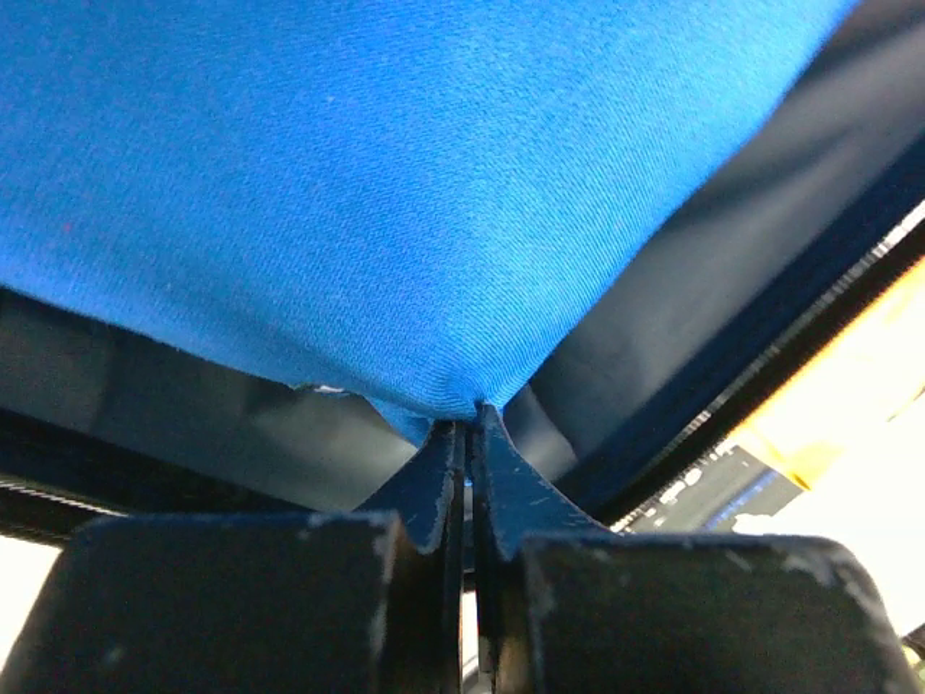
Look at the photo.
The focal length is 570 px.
How far past the fingertips, in the pointing direction, is the blue cloth at (434, 188)? Roughly is fine.
Answer: about 2 cm
Check whether the end effector's approach axis comes within 3 cm of the blue cloth at (434, 188). Yes or no?
Answer: no
